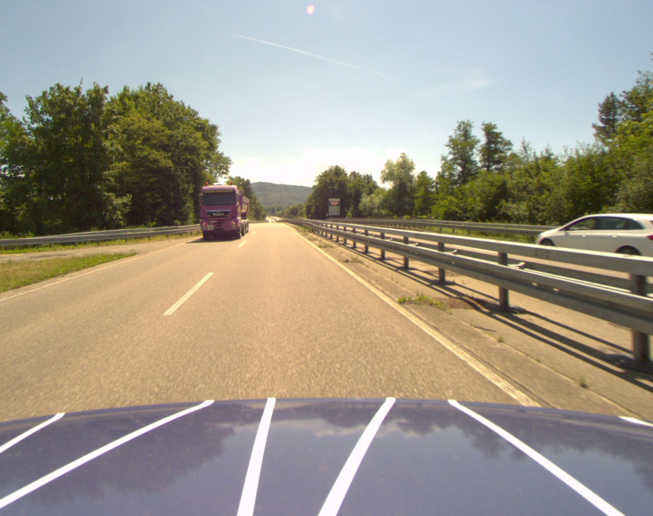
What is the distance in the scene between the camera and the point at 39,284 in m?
8.07

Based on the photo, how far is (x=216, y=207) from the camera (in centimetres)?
2143

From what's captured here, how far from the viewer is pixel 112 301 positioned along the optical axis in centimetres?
663

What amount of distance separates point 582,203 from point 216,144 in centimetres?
3260

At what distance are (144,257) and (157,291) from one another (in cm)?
751

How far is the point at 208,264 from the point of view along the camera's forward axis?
38.5 feet

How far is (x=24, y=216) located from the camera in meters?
18.0

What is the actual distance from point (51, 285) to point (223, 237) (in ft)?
57.7

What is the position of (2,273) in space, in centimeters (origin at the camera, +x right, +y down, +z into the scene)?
(-944, 51, 894)

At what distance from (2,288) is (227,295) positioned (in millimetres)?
5739

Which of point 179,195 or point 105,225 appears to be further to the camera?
point 179,195

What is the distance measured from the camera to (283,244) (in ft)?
62.6

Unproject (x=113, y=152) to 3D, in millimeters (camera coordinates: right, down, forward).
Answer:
(-14783, -7159, 21633)

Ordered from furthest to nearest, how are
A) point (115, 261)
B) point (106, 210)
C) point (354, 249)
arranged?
1. point (106, 210)
2. point (354, 249)
3. point (115, 261)

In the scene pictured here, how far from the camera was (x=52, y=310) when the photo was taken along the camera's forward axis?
5.99 meters

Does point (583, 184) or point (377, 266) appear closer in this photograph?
point (377, 266)

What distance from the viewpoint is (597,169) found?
21.3 m

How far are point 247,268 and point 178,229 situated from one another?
23.1 meters

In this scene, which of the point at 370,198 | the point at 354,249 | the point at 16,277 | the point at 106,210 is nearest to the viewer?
the point at 16,277

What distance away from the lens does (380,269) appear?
10850 millimetres

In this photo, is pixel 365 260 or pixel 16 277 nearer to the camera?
pixel 16 277

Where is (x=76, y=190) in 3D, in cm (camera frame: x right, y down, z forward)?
(-1688, -440, 2094)

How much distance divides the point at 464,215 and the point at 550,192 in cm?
809
